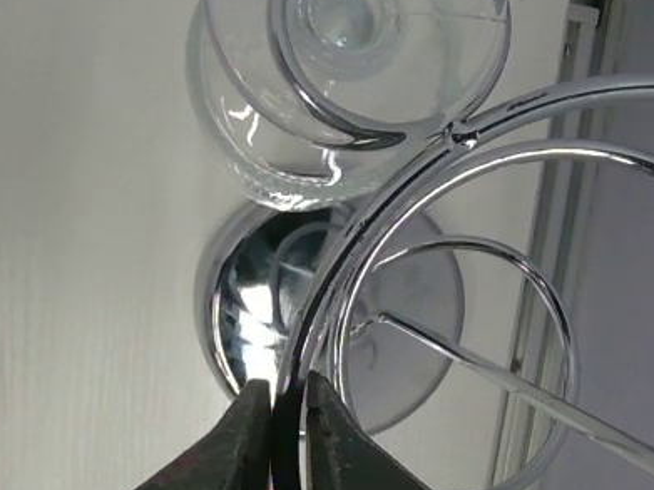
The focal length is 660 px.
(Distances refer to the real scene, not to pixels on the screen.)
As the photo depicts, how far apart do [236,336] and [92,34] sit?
0.166 metres

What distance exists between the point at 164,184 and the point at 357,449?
263 millimetres

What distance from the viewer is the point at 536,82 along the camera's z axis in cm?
38.7

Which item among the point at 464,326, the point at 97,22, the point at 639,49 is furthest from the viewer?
the point at 639,49

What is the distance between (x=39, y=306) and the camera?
325 mm

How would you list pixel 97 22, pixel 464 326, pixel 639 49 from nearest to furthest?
1. pixel 97 22
2. pixel 464 326
3. pixel 639 49

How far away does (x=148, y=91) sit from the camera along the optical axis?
333 mm

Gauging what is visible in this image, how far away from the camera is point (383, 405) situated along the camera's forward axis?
373mm

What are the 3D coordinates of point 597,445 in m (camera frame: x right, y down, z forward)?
(0.165, 0.122, 0.393)

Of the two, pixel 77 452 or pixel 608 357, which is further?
pixel 608 357

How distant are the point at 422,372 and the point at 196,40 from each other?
21.8 centimetres

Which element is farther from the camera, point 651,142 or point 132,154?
point 651,142

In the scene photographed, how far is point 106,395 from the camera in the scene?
0.336 m

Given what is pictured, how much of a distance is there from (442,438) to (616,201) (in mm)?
182

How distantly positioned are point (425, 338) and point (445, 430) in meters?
0.063

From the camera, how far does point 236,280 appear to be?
1.106 feet

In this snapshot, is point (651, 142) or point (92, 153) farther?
point (651, 142)

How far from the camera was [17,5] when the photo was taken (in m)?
0.316

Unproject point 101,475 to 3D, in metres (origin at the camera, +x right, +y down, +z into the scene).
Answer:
(-0.121, 0.124, 0.338)

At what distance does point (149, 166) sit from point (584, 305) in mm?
280

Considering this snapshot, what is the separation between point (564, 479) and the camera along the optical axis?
41.4cm

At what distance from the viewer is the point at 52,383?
12.95 inches

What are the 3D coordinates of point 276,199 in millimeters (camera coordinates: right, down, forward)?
(-26, -23, 346)
